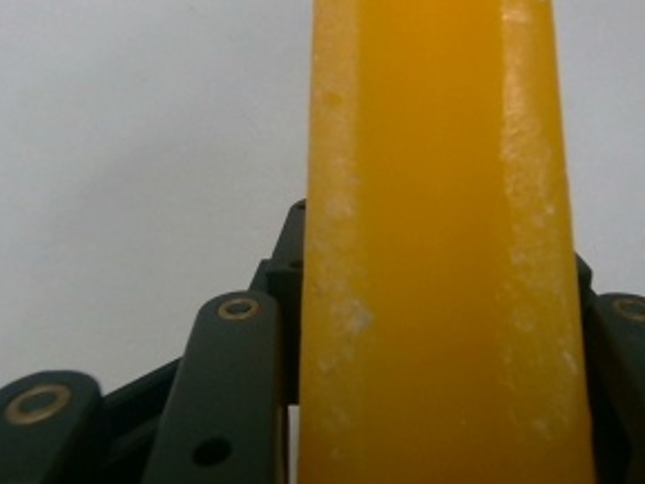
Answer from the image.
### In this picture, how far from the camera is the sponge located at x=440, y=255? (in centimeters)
6.9 centimeters

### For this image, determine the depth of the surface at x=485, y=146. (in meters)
0.071 meters

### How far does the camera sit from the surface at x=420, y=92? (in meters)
0.074 meters

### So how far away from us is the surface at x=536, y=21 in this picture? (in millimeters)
76 millimeters

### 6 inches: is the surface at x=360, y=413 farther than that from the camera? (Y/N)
N

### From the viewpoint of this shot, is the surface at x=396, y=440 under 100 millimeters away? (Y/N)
Y

